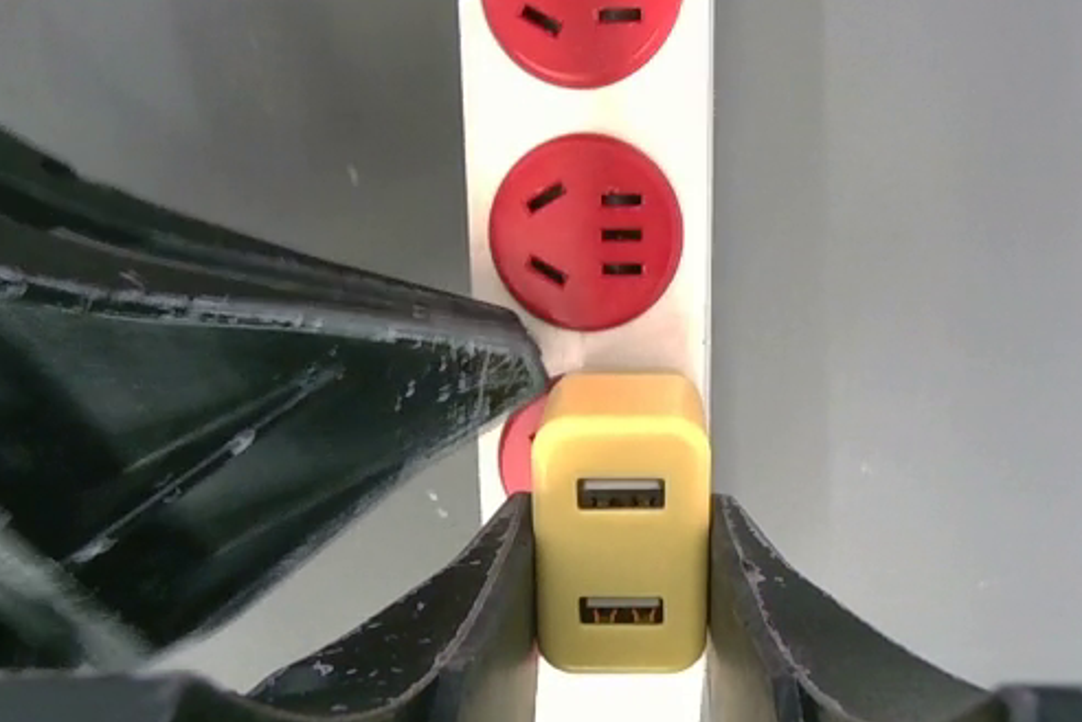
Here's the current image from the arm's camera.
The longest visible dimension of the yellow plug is 47 mm.
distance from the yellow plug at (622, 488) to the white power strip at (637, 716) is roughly 85 mm
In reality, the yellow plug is 26 mm wide.
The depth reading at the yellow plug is 127 mm.
